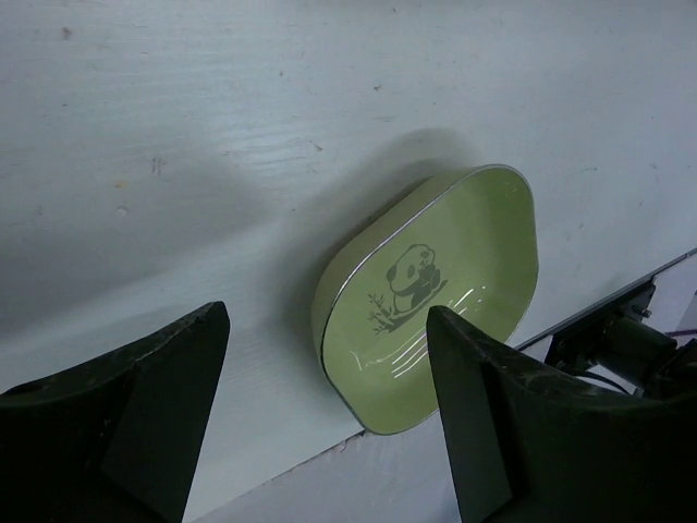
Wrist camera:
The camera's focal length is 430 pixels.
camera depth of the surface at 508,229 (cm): 25.1
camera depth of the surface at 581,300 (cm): 41.9
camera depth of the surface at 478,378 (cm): 9.2
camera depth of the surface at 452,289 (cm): 27.6
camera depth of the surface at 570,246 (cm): 35.6
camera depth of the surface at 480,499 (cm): 9.1
